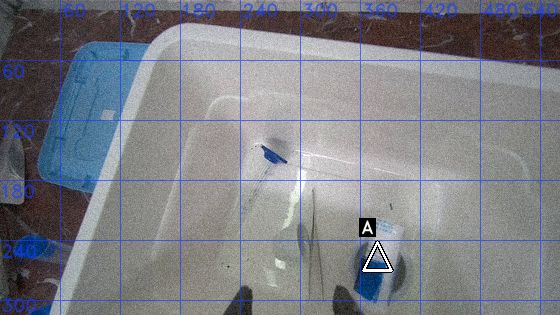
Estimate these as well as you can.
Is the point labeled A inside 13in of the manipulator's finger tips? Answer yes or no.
Yes
